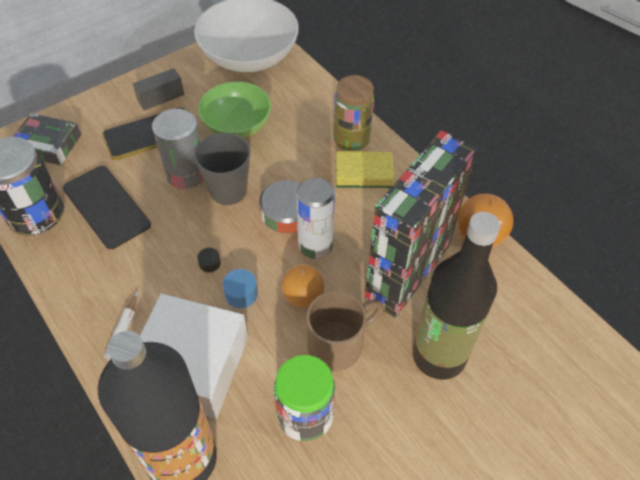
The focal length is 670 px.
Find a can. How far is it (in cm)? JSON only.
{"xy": [178, 147], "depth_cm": 100.8}
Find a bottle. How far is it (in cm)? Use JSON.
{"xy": [457, 303], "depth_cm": 74.9}
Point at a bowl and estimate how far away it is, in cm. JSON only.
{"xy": [246, 34], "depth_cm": 131.2}
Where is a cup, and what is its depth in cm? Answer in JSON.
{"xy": [224, 160], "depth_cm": 107.8}
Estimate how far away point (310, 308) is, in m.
0.872
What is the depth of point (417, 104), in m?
2.153
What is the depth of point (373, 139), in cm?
116.0
